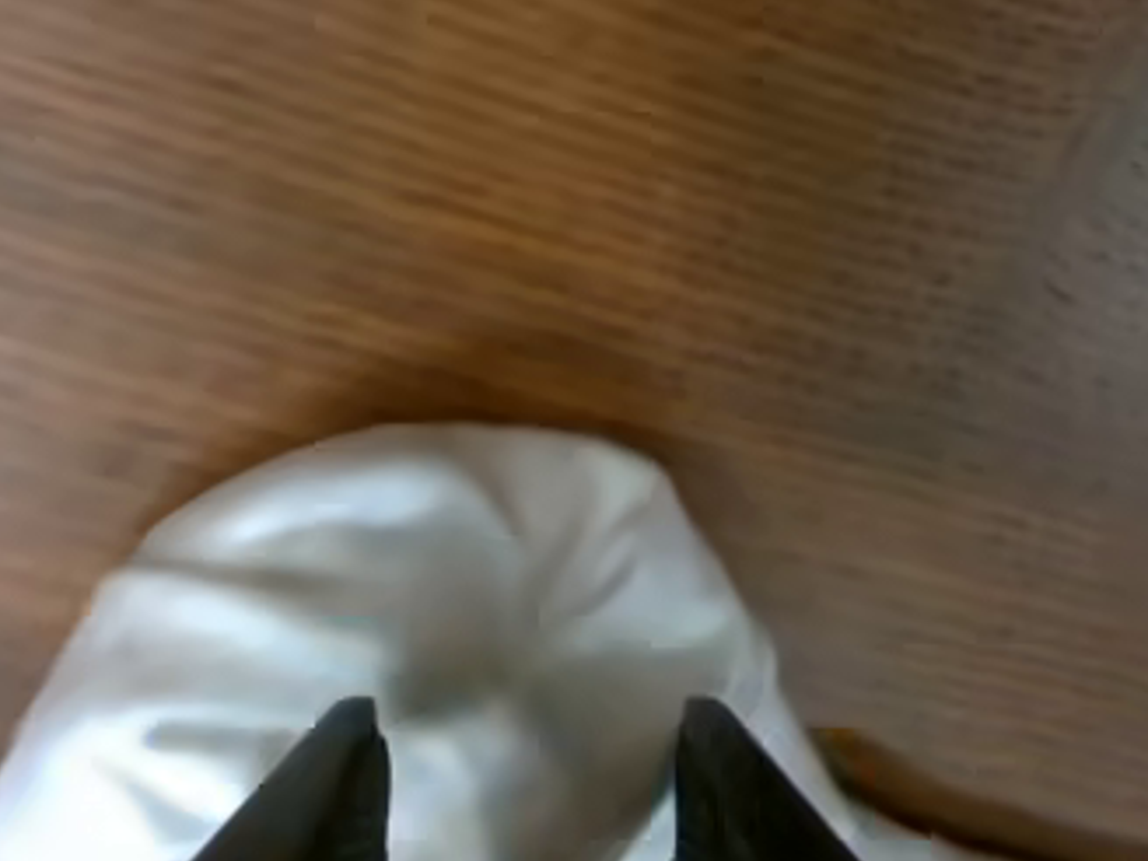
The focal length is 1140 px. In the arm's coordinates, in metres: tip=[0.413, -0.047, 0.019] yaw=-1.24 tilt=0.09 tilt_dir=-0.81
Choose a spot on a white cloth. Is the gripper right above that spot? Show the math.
White cloth: pixel (456, 572)
Where the gripper would land: (517, 619)
Gap right in the image ≈ -0.006 m
Gap up in the image ≈ 0.005 m
Image right, in the arm's axes = (cos(yaw), sin(yaw)) = (cos(-1.24), sin(-1.24)) = (0.325, -0.946)
Image up, in the arm's axes = (-sin(yaw), cos(yaw)) = (0.946, 0.325)
Move = gap right * image right + gap up * image up = -0.006 * (0.325, -0.946) + 0.005 * (0.946, 0.325) = (0.003, 0.007) m
New position = tip + move = (0.413, -0.047) + (0.003, 0.007) = (0.416, -0.040) m
Distance to move = sqrt(0.003^2 + 0.007^2) = 0.008 m
Lined up (within 0.02 m)? 0.008 < 0.02, so yes
